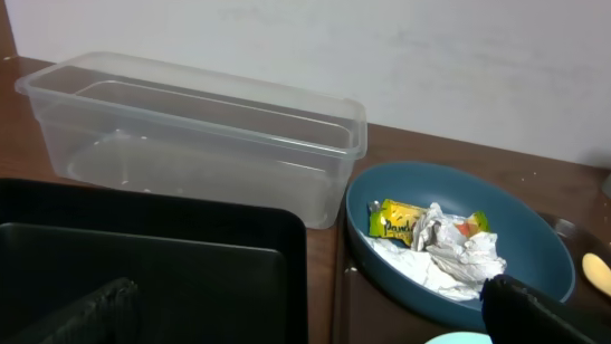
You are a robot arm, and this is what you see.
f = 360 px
When the spot at (346, 312) and the spot at (326, 258) are compared by camera distance, the farther is the spot at (326, 258).
When the spot at (254, 225) and the spot at (274, 3) are compared by camera distance, the farther is the spot at (274, 3).
When the spot at (251, 275) and the spot at (315, 22) are compared by camera distance, the farther is the spot at (315, 22).
The Euclidean distance from the spot at (346, 312) to the spot at (254, 225) measures 4 inches.
The z-distance from the camera to the spot at (356, 273) is 13 inches.
The distance of the spot at (315, 22) from the spot at (326, 258) is about 15 inches.
